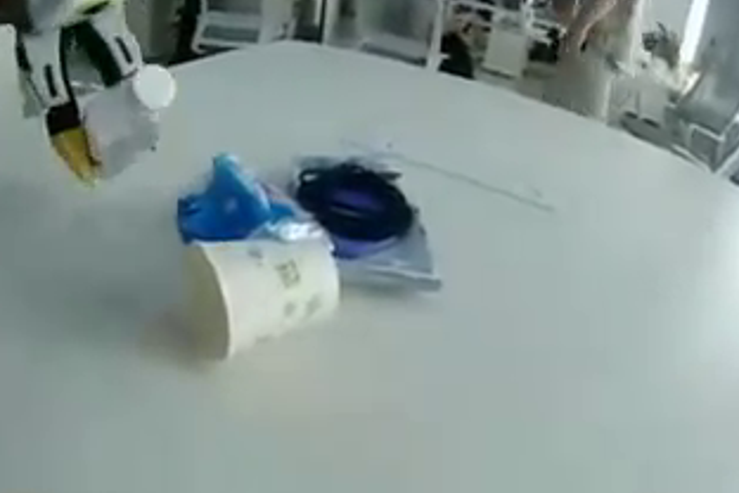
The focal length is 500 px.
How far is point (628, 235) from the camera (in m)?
0.523
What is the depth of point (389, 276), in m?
0.375
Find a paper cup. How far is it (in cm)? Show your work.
Position in the image: (252, 290)
Edge pixels: (261, 240), (264, 337)
Apparent size = sqrt((264 - 261)^2 + (337 - 240)^2) = 97 px
Physical size ≈ 5.9 cm
Depth = focal length * physical size / apparent size = 500 * 5.9 / 97 = 30.4 cm
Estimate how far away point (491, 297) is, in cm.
39.0
